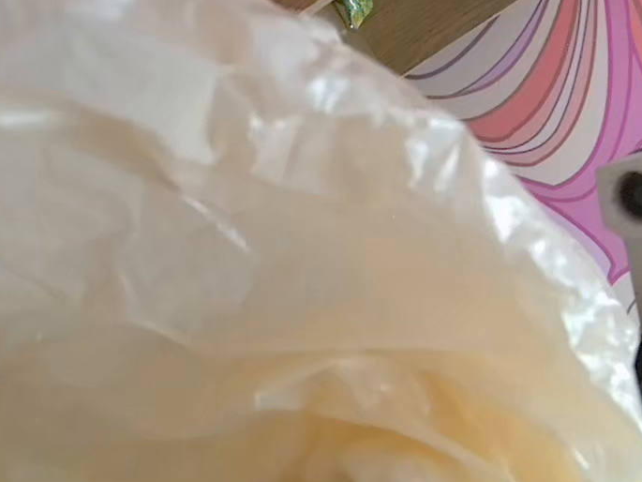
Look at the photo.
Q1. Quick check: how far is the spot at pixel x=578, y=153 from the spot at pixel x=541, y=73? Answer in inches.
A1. 3.4in.

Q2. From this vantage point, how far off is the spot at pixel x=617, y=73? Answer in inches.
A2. 23.8in.

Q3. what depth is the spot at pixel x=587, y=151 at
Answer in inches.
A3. 24.4in.

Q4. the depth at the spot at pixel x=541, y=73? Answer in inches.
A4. 24.6in.

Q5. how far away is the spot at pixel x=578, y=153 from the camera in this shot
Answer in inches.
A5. 24.5in.

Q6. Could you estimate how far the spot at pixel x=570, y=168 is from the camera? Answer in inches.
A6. 24.6in.

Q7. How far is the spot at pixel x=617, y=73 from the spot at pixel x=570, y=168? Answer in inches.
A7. 3.9in.

